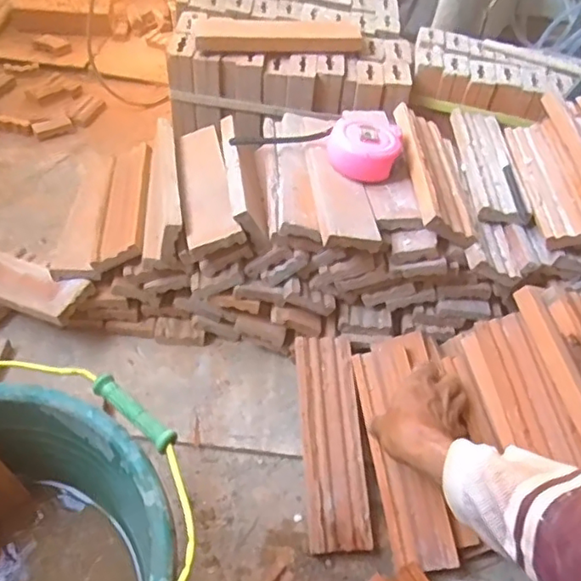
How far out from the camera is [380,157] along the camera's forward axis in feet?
2.22

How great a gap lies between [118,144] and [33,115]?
0.17 meters

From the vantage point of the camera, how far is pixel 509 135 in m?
0.81

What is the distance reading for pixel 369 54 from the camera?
0.86m

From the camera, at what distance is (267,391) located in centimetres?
73.3

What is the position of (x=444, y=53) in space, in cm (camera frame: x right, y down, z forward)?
(22.7, -34.9, 87.9)

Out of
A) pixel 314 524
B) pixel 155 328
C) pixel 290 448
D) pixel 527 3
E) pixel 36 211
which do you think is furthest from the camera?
pixel 527 3

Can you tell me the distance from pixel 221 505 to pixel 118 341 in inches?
9.93

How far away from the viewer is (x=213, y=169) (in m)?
0.72

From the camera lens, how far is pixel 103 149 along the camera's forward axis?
1.02m

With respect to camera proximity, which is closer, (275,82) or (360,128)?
(360,128)

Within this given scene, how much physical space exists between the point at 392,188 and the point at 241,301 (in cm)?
21.9

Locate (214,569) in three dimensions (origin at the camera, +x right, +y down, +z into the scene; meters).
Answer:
(-0.076, 0.280, 0.600)

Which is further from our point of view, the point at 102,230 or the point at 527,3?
the point at 527,3

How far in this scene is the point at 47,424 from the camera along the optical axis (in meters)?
0.47

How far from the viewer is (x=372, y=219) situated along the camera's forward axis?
2.129 ft

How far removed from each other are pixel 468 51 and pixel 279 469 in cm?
66.0

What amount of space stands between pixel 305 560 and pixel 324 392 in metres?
0.18

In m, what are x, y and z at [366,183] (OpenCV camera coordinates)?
(0.088, -0.123, 0.688)

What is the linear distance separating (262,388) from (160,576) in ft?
1.20

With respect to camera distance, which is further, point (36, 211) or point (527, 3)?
point (527, 3)

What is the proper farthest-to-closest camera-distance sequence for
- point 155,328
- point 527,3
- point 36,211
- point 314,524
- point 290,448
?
point 527,3 → point 36,211 → point 155,328 → point 290,448 → point 314,524

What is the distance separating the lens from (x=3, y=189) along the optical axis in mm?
928
